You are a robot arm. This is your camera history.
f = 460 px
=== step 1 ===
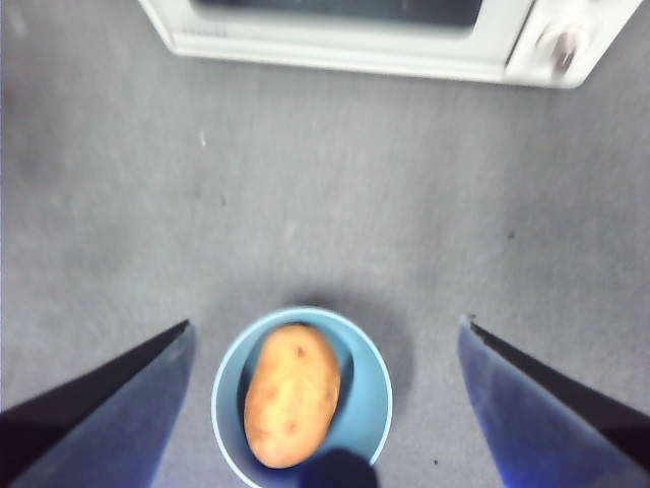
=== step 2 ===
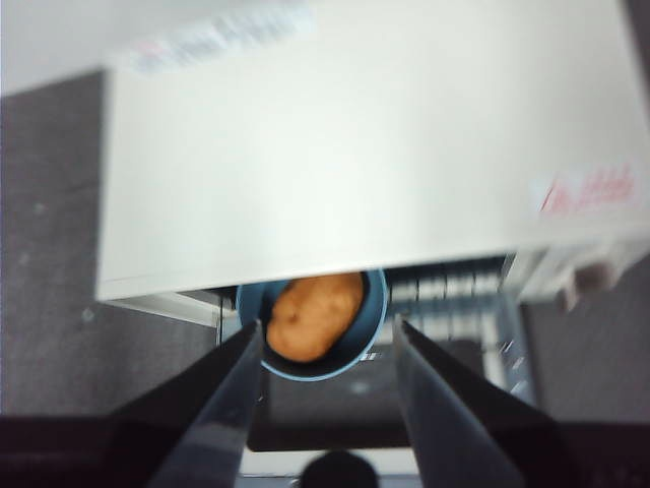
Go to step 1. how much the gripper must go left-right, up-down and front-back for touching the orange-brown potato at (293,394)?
25 mm left; 126 mm down; 126 mm forward

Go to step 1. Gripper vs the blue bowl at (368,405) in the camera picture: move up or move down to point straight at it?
down

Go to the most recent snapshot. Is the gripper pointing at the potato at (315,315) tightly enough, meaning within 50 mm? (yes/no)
no

